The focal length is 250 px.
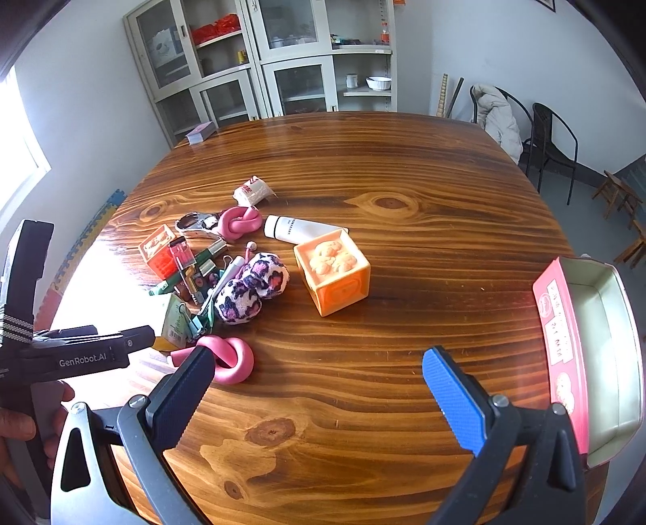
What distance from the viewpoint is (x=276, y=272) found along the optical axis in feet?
0.782

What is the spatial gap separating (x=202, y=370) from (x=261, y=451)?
0.134 metres

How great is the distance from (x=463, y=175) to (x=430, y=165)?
6.6 centimetres

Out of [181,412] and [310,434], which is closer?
[181,412]

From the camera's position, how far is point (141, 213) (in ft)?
1.415

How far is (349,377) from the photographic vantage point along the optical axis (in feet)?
0.683

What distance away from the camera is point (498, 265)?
0.831ft

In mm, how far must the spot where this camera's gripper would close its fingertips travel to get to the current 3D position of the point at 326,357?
101

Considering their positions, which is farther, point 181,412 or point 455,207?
point 455,207

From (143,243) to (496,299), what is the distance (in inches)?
17.84

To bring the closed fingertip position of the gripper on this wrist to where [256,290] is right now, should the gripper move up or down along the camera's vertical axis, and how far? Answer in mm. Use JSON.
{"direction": "up", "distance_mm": 22}

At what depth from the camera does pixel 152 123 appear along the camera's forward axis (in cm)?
125.1

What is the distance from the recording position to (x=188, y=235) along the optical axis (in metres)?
0.349

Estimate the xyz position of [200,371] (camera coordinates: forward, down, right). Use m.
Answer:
(0.098, 0.043, -0.052)

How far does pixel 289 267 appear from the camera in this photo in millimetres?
288

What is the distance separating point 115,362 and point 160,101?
2.004 m

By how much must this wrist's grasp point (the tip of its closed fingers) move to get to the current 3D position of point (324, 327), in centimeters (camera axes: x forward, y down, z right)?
(11.1, 1.4, 0.5)

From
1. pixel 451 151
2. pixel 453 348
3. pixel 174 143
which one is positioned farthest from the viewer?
pixel 174 143

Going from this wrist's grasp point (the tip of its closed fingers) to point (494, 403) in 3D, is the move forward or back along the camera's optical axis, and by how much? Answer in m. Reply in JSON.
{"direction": "back", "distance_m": 0.067}

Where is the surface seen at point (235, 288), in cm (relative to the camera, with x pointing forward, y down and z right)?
(23.3, 1.2, -7.9)

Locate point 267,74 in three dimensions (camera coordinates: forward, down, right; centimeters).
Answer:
(112.6, -123.3, -30.4)

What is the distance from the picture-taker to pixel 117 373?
22.6cm

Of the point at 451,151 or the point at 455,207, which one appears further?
the point at 451,151

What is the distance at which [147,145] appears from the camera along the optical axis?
50.12 inches

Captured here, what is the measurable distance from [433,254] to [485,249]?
0.080 m

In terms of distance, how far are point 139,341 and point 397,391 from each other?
8.70 inches

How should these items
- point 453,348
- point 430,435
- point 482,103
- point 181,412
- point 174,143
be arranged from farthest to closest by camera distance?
point 174,143
point 482,103
point 453,348
point 430,435
point 181,412
